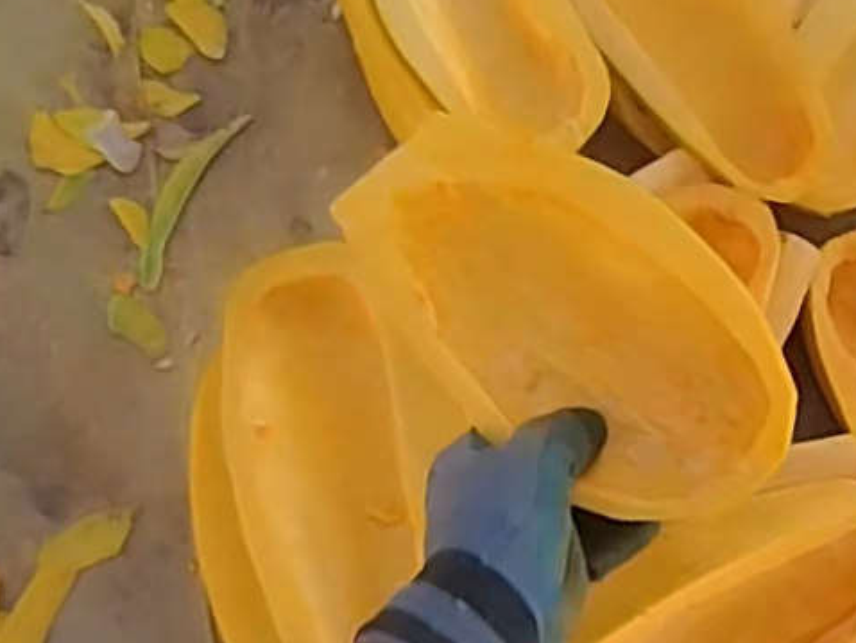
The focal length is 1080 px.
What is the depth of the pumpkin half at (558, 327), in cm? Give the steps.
Edges: (423, 127), (741, 497)
True span ≈ 20.9 cm
Span in pixels = √((741 - 423)² + (497 - 127)²) = 488 px
Distance from the camera = focal length · true span / span in pixels = 1080 · 20.9 / 488 = 46.3 cm
